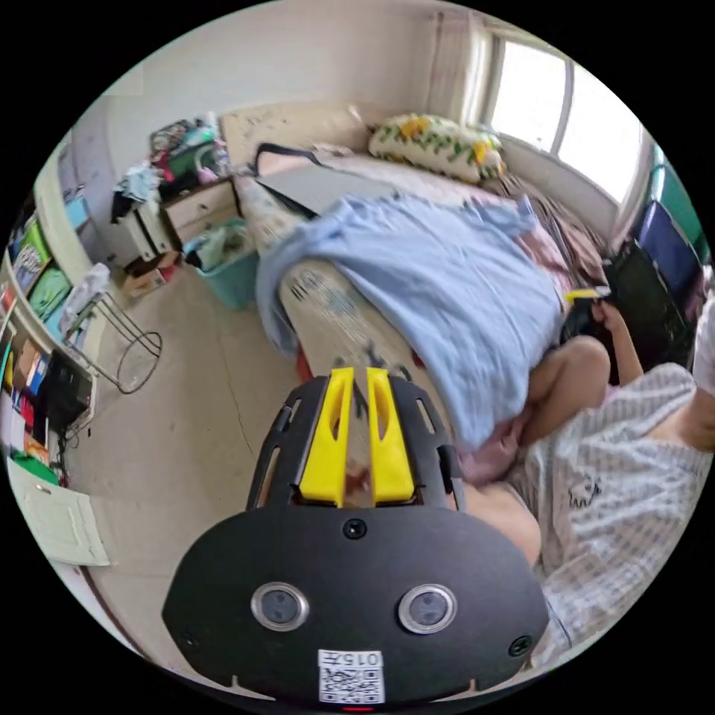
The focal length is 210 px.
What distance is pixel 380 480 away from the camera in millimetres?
64

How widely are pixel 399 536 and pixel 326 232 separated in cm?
44.7

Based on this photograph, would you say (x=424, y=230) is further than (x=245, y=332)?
No

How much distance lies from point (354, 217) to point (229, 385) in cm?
69.3

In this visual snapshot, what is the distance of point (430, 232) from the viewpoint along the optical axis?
41.6 cm

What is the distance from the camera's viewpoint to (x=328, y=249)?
34.2 cm

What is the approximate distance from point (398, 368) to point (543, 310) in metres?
0.373

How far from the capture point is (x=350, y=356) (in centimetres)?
26.7

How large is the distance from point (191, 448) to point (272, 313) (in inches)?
23.90

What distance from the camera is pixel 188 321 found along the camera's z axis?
83.5cm

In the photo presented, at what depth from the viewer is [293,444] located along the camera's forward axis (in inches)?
2.95

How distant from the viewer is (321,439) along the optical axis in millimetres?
78

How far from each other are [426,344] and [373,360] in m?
0.066

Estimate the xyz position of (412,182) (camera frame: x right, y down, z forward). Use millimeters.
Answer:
(251, -870, 761)

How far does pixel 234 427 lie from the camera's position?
62.2 cm

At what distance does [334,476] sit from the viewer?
2.56 inches

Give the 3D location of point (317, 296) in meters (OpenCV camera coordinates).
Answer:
(-0.068, -0.107, 0.316)

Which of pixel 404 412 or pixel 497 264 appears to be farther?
pixel 497 264

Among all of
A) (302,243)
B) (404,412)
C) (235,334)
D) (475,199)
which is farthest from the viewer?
(235,334)

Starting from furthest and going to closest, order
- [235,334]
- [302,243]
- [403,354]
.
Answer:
[235,334] → [302,243] → [403,354]

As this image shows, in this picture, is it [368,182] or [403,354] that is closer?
[403,354]

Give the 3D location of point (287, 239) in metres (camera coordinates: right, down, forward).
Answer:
(-0.150, -0.255, 0.368)

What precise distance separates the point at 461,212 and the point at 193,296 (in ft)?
4.419
